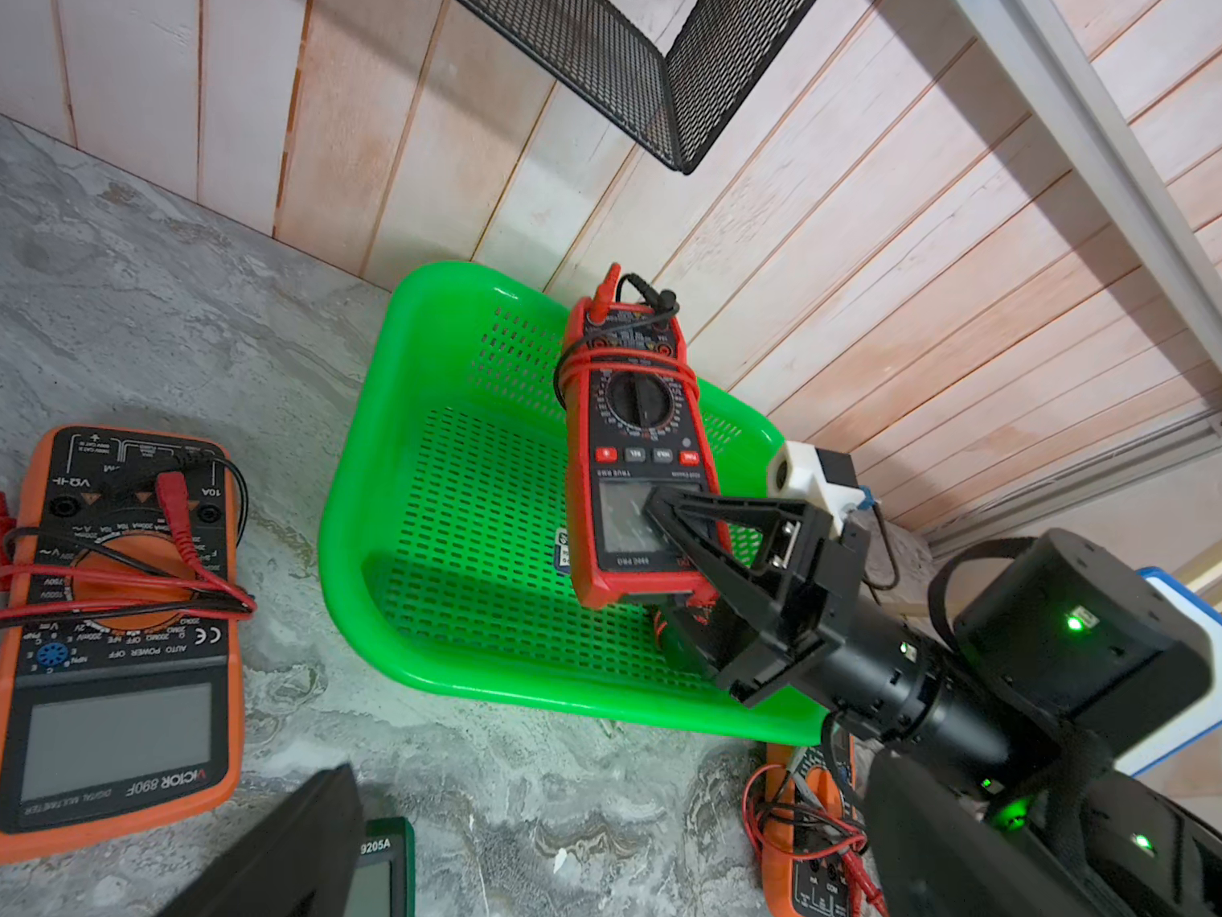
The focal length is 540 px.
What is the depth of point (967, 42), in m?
0.34
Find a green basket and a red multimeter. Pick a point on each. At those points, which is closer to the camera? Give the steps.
Green basket: at (452, 604), depth: about 35.6 cm
Red multimeter: at (629, 390), depth: about 29.1 cm
Compare the depths: 29.1 < 35.6
Closer to the camera: red multimeter
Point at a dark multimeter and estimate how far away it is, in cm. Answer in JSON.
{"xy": [382, 882], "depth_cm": 8.3}
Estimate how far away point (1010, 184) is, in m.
0.41
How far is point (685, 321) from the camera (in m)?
0.50
